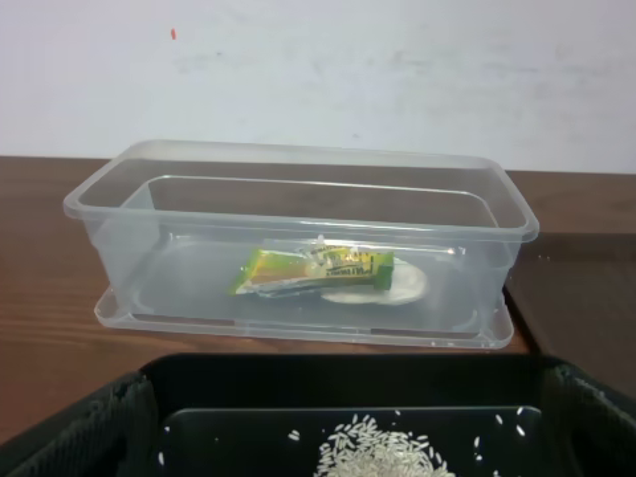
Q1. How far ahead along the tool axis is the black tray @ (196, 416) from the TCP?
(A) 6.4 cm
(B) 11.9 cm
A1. B

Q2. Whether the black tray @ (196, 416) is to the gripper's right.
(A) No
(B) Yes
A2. A

